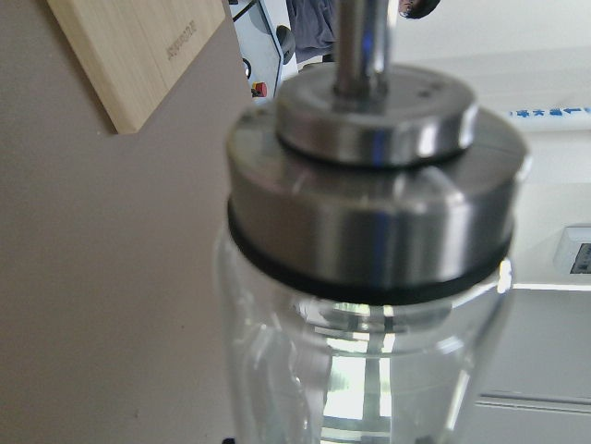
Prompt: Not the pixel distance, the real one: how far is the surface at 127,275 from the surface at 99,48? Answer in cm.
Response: 17.1 cm

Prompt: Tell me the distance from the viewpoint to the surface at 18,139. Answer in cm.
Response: 24.7 cm

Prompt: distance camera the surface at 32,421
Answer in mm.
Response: 256 mm

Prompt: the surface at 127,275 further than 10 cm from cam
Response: Yes

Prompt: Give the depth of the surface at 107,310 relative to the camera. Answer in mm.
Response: 321 mm

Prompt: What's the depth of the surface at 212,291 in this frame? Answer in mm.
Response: 499 mm

